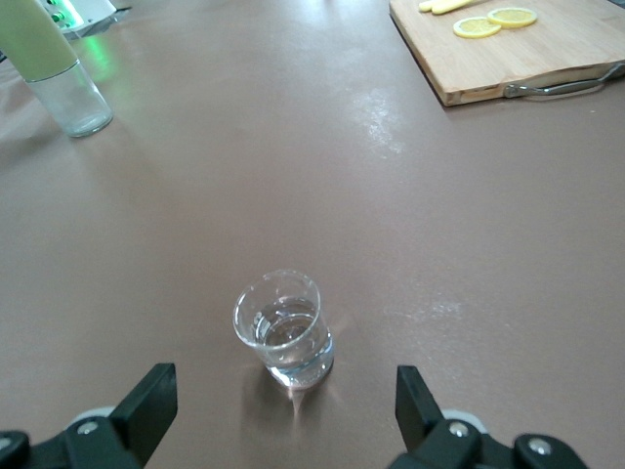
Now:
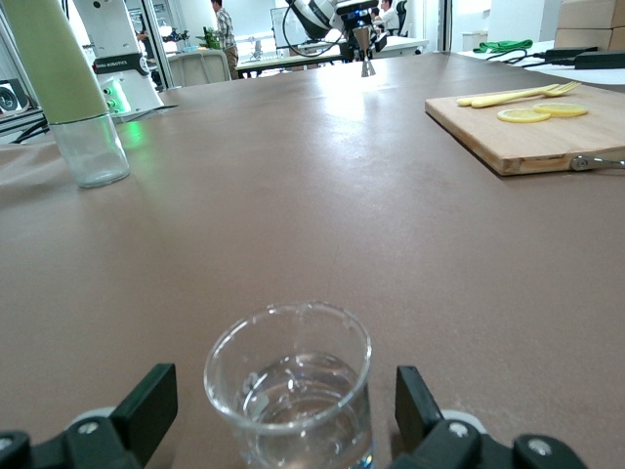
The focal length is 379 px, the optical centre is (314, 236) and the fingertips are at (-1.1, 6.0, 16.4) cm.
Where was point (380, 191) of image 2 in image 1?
[343, 130]
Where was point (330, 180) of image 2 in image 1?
[300, 117]
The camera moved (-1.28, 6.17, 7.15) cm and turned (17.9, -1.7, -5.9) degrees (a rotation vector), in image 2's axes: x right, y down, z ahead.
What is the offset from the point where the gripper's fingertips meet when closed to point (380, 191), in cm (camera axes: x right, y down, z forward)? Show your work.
In image 1: (343, 130)
Lens distortion: small
Corrected for the turn = (343, 130) rotated by (-17.9, 1.7, 5.9) degrees = (358, 255)
Disparity in y = 255 - 191 = 64 px
Pixels from centre = 255 - 236 = 19 px
Depth = (focal length * move down - pixels from centre * move ahead) / disparity = (379 * 6.17 - 19 * 7.15) / 64 = (2338.43 - 135.85) / 64 = 2202.58 / 64 = 34.4 cm
Right of the camera = (x - centre x) * depth / focal length = (380 - 314) * 34.4 / 379 = 6.0 cm
Down from the camera = (y - centre y) * depth / focal length = (191 - 236) * 34.4 / 379 = -4.1 cm
From the fingertips = (right, down, depth) - fingertips = (6.0, -4.1, 34.4) - (-1.1, 6.0, 16.4) = (7.1, -10.1, 18.0) cm
Would the fingertips close on that exact spot? no
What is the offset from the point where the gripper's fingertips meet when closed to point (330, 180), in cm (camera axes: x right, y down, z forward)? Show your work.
In image 1: (300, 117)
Lens distortion: small
Corrected for the turn = (300, 117) rotated by (-17.9, 1.7, 5.9) degrees = (317, 239)
Disparity in y = 239 - 180 = 59 px
Pixels from centre = 239 - 236 = 3 px
Depth = (focal length * move down - pixels from centre * move ahead) / disparity = (379 * 6.17 - 3 * 7.15) / 59 = (2338.43 - 21.45) / 59 = 2316.98 / 59 = 39.3 cm
Right of the camera = (x - centre x) * depth / focal length = (330 - 314) * 39.3 / 379 = 1.7 cm
Down from the camera = (y - centre y) * depth / focal length = (180 - 236) * 39.3 / 379 = -5.8 cm
From the fingertips = (right, down, depth) - fingertips = (1.7, -5.8, 39.3) - (-1.1, 6.0, 16.4) = (2.8, -11.8, 22.9) cm
Would the fingertips close on that exact spot? no
